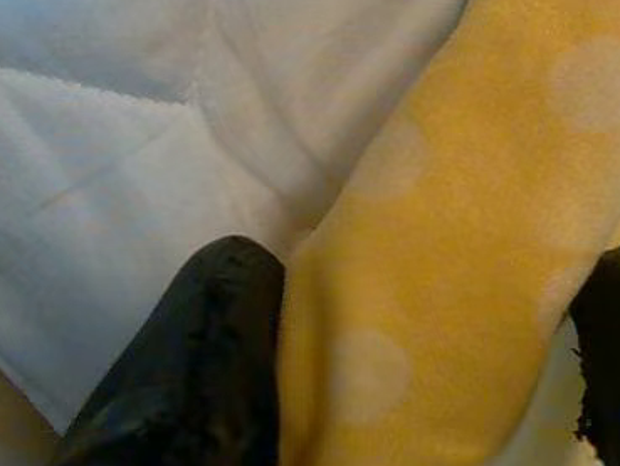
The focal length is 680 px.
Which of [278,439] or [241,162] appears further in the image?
[241,162]

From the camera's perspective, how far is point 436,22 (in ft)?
0.430

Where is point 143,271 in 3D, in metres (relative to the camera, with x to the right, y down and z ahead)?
(-0.033, 0.008, 0.140)

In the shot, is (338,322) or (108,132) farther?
(108,132)

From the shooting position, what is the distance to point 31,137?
0.127 m

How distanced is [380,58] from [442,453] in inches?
3.07

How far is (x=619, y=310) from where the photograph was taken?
0.081 metres

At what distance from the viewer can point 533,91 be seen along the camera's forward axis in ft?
0.264

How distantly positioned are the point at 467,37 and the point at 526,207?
2.6cm

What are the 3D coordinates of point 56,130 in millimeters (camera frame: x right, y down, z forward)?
(-46, -19, 127)

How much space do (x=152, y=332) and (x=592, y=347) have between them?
2.16 inches

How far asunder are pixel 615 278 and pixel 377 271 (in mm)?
31

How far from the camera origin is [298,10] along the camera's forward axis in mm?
125

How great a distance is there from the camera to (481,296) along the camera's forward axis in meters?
0.079

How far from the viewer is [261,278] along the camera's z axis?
0.086 meters

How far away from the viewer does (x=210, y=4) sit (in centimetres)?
12.1

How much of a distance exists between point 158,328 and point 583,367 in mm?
54

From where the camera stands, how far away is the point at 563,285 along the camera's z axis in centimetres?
7.9

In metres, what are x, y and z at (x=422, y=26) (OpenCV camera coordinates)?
(0.022, -0.041, 0.131)

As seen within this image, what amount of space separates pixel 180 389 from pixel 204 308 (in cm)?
1.3

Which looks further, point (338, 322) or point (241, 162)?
point (241, 162)
